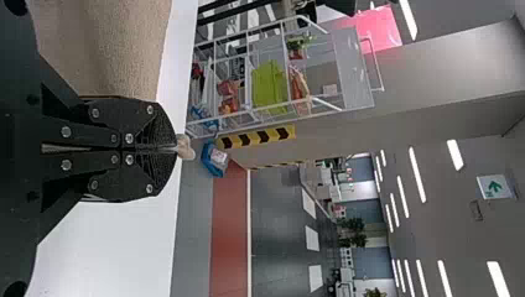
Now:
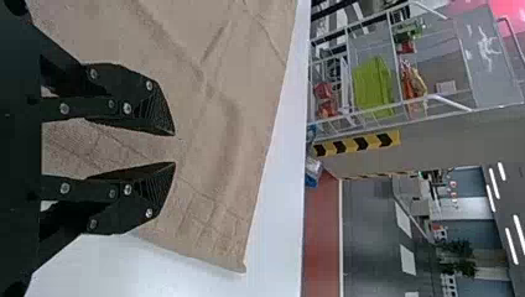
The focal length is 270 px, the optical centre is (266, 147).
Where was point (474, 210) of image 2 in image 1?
[366, 192]
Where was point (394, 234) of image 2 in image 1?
[300, 217]
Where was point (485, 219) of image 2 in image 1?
[373, 199]
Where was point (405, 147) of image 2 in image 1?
[300, 140]
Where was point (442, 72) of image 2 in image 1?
[328, 76]
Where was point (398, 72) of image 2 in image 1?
[287, 75]
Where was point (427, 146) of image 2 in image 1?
[317, 139]
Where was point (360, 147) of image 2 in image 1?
[262, 140]
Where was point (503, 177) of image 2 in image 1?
[384, 163]
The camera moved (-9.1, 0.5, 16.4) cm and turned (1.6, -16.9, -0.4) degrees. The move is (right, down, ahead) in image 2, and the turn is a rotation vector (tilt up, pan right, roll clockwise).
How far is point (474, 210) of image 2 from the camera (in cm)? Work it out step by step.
Match in image 1: (366, 192)
Lens distortion: small
Corrected for the turn = (366, 192) rotated by (-1.6, 16.9, 0.4) degrees = (472, 210)
Shift in x = 472 - 474 = -2 px, too small to triangulate
Estimated depth ≈ 1050.8 cm
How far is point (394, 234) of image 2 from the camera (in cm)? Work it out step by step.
Match in image 1: (300, 217)
Lens distortion: small
Corrected for the turn = (300, 217) rotated by (-1.6, 16.9, 0.4) degrees = (387, 232)
Shift in x = 387 - 394 = -7 px, too small to triangulate
Estimated depth ≈ 551.7 cm
